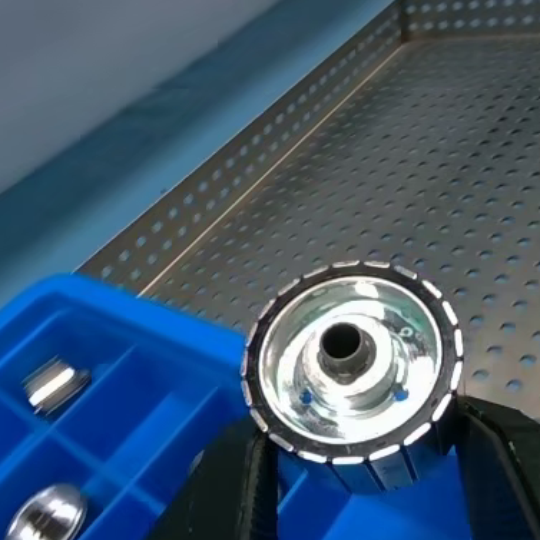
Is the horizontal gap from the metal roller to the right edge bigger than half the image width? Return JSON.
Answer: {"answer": "no"}
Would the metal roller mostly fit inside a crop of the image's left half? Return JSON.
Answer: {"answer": "no"}
